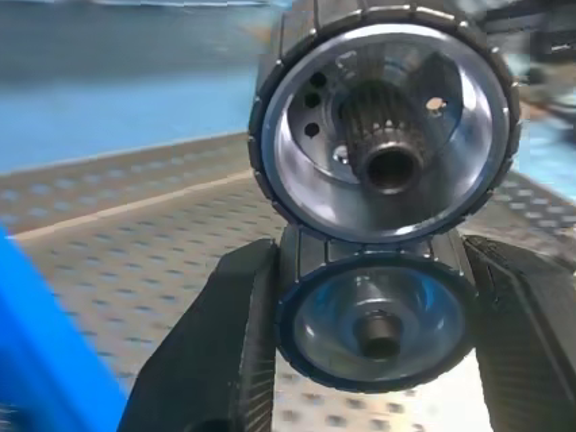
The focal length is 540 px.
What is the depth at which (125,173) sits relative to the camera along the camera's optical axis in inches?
13.29

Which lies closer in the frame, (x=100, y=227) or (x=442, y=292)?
(x=442, y=292)

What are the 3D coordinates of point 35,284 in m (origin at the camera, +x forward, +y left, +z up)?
(0.204, 0.095, -0.026)

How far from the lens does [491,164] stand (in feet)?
0.267

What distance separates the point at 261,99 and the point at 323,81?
1.1 cm

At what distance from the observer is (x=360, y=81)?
0.084 meters

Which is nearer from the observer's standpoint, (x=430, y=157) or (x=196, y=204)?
(x=430, y=157)

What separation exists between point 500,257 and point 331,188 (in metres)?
0.032

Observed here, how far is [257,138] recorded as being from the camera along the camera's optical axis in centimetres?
8.4

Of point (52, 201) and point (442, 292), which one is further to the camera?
point (52, 201)

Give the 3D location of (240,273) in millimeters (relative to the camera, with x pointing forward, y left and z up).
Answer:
(88, 8, -10)

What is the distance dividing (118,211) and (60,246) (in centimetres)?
4.9

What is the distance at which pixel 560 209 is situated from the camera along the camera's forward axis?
1.496 feet

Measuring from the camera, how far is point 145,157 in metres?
0.343

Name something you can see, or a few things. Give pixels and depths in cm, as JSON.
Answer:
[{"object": "roller", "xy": [383, 104], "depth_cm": 8.1}]

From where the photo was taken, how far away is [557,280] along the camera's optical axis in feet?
0.261

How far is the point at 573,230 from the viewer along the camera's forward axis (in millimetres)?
439

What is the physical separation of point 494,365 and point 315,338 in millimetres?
31
